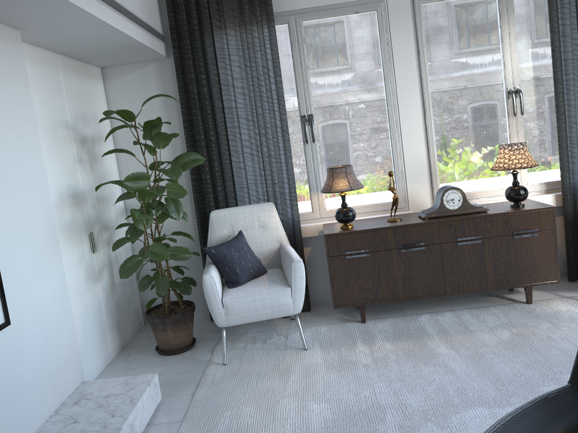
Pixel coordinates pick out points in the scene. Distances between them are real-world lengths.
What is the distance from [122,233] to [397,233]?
6.22 ft

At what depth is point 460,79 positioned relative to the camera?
3447 mm

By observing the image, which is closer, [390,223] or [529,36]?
[390,223]

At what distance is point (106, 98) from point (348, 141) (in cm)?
173

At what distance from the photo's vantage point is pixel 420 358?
2.59m

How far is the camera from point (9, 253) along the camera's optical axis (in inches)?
81.2

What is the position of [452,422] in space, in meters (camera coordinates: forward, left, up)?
(2.01, -0.66, -0.91)

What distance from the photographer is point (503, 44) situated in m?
3.38

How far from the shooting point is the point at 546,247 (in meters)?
3.04

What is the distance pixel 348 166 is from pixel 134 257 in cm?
139

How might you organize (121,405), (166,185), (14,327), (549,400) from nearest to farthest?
(549,400), (14,327), (121,405), (166,185)

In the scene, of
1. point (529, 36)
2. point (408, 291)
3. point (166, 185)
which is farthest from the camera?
point (529, 36)

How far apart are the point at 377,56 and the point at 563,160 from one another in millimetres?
1421

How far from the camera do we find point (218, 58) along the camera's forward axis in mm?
3346

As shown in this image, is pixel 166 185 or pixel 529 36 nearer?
pixel 166 185

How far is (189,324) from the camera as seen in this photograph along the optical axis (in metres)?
3.12

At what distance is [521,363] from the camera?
2398 mm

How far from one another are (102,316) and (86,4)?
1812 mm

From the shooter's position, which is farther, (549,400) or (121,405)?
(121,405)

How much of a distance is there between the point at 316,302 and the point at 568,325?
1605 mm

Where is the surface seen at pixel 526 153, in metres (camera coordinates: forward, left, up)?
(3.05, -1.45, 0.26)

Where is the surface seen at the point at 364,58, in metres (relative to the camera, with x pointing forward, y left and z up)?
(3.46, -0.52, 0.95)

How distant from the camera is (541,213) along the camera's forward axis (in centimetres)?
302
